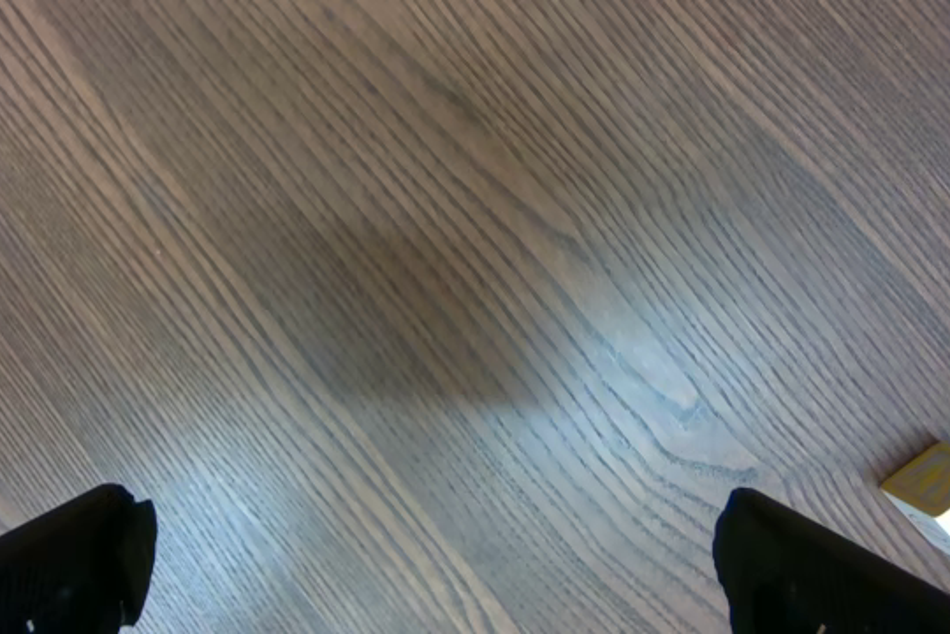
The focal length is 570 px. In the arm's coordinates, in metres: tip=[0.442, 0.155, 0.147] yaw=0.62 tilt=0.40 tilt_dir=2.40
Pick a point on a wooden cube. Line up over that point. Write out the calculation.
Wooden cube: at (931, 486)
Going straight down, the gripper lands at: (445, 376)
Gap right in the picture ≈ 0.183 m
Gap up in the picture ≈ -0.033 m
Picture right, in the arm's axes = (cos(yaw), sin(yaw)) = (cos(0.62), sin(0.62)) = (0.814, 0.581)
Picture up, in the arm's axes = (-sin(yaw), cos(yaw)) = (-0.581, 0.814)
Move = gap right × picture right + gap up × picture up = 0.183 × (0.814, 0.581) + (-0.033) × (-0.581, 0.814) = (0.168, 0.079) m
Goal = tip + move = (0.442, 0.155) + (0.168, 0.079) = (0.610, 0.234) m
Distance to move = √(0.168² + 0.079²) = 0.186 m
Lined up before moving (within 0.02 m)? 0.186 ≥ 0.02, so no
